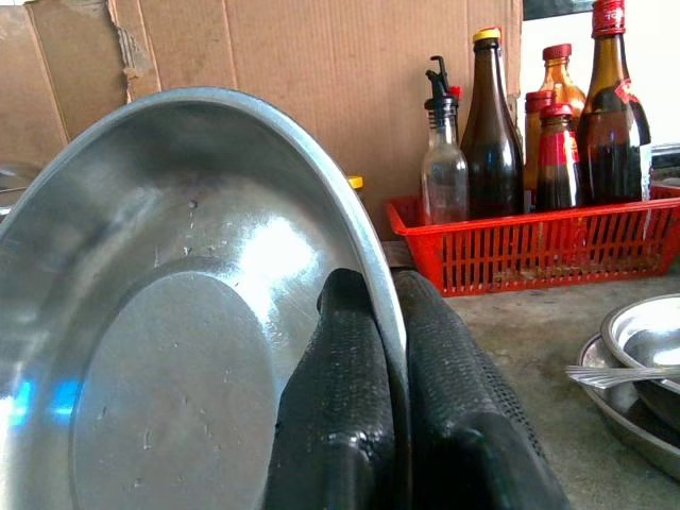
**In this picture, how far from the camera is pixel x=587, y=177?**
Estimated at 45.0 centimeters.

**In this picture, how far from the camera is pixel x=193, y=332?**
Estimated at 14.0 centimeters.

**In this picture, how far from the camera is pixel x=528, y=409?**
Estimated at 25.7 centimeters.

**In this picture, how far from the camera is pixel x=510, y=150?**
Estimated at 45.4 centimeters.

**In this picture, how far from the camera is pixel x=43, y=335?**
Estimated at 16.8 centimeters.

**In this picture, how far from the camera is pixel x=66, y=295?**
Estimated at 16.9 centimeters.

